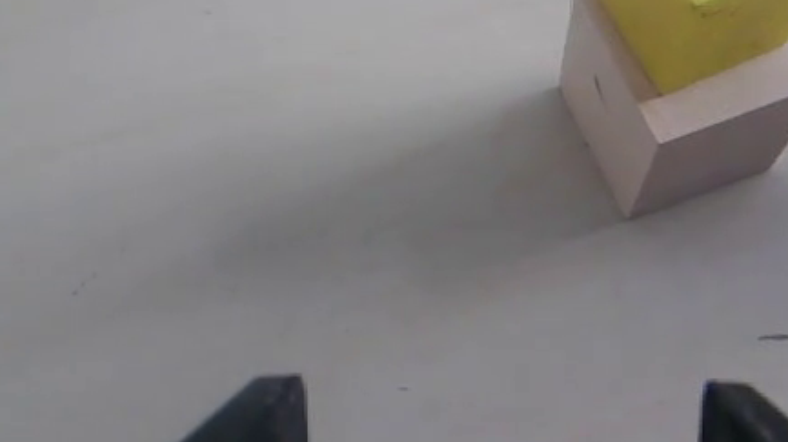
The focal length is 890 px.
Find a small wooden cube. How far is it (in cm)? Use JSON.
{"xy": [677, 146], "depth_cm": 35.5}
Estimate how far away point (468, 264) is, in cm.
40.4
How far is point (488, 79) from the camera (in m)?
0.445
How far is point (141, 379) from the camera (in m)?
0.378
